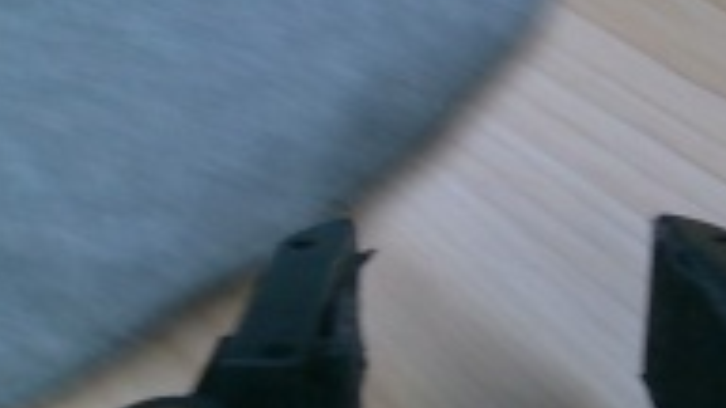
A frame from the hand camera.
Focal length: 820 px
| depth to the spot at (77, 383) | 5.1 in. |
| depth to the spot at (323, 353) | 3.0 in. |
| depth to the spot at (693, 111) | 5.6 in. |
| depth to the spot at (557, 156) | 5.5 in. |
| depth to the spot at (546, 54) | 5.9 in. |
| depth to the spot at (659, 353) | 3.5 in. |
